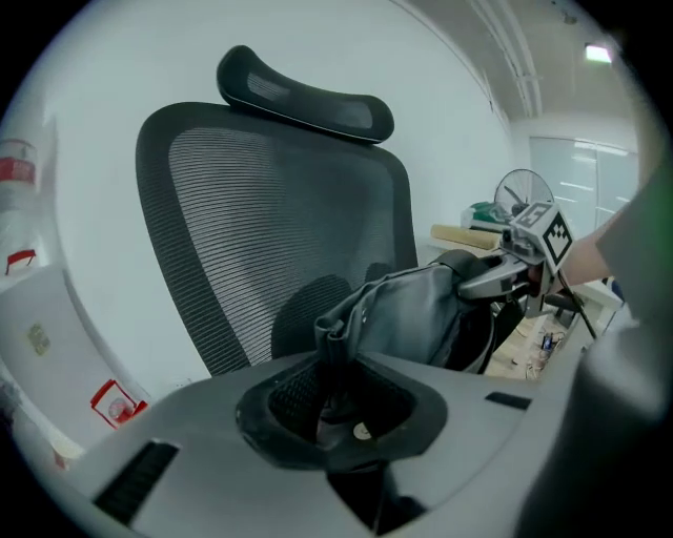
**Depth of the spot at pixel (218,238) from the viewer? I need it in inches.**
6.5 inches

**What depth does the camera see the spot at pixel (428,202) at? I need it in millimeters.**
568 millimeters

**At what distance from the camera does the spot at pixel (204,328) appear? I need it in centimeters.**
14.4 centimeters

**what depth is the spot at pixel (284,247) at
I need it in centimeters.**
21.7 centimeters

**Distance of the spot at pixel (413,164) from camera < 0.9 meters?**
yes

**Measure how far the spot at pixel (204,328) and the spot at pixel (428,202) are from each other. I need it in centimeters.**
75.6 centimeters

